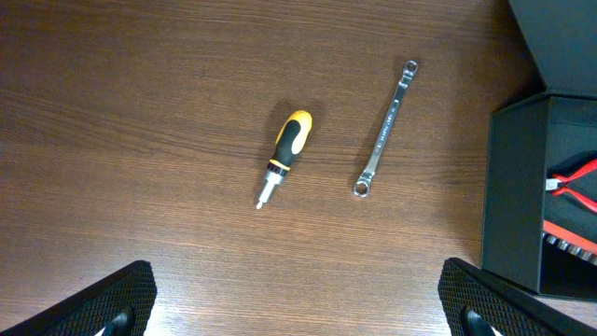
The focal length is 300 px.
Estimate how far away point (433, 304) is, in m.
0.339
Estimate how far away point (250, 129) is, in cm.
35.7
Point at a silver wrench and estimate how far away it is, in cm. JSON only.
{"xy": [361, 189], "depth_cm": 35.0}
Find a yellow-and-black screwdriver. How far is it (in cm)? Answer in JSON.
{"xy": [295, 131], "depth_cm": 32.4}
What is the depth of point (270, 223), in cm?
34.9
